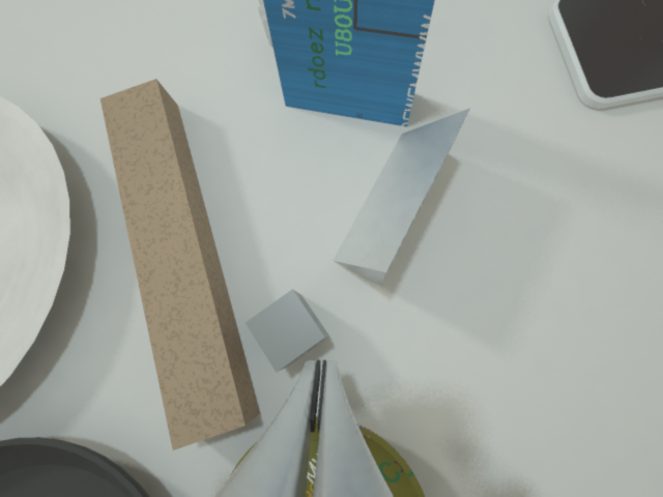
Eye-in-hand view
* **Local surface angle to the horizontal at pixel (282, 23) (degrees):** 80
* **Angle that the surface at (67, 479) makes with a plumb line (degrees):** 90
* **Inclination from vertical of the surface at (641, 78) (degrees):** 90
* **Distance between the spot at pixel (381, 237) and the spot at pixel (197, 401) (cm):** 11.2
